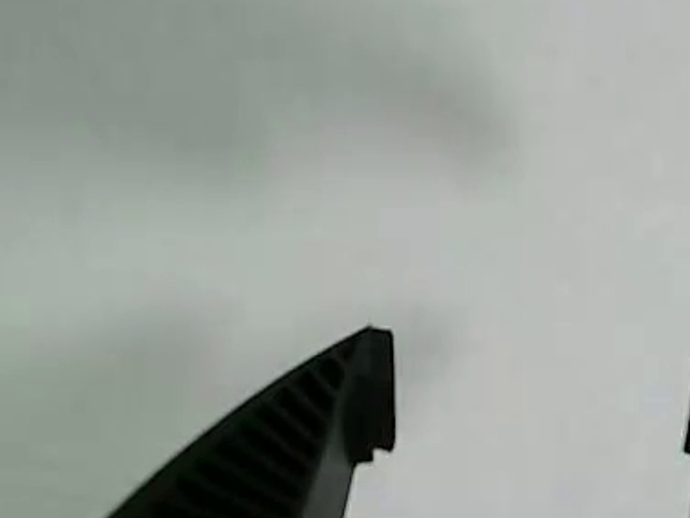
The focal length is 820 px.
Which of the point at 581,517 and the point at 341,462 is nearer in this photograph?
the point at 341,462

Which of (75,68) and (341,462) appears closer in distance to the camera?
(341,462)

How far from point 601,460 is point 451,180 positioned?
2.81 inches

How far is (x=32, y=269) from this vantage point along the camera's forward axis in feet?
0.543

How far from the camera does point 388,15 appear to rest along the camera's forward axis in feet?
0.520

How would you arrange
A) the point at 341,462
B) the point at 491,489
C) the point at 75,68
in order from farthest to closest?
the point at 491,489 > the point at 75,68 > the point at 341,462

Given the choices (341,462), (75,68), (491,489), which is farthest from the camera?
(491,489)

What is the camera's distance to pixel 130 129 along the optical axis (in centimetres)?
16.1

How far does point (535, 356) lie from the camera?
0.570 ft

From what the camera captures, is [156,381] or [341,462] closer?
[341,462]

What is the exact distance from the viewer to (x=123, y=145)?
16.1 cm

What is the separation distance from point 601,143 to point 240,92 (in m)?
0.073

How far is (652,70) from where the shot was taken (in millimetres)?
163

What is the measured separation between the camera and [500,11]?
0.521ft

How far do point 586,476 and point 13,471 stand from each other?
0.119 meters

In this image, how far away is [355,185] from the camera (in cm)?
16.5

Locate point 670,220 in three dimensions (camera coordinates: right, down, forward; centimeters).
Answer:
(6.9, -0.8, 16.9)

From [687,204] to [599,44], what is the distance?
39 millimetres

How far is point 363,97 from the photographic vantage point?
6.35 inches

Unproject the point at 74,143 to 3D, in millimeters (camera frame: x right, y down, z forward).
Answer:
(-50, -22, 161)

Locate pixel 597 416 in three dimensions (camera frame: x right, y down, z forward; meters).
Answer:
(0.055, 0.035, 0.177)

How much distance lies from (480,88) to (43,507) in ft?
0.398

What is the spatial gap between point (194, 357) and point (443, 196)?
59mm
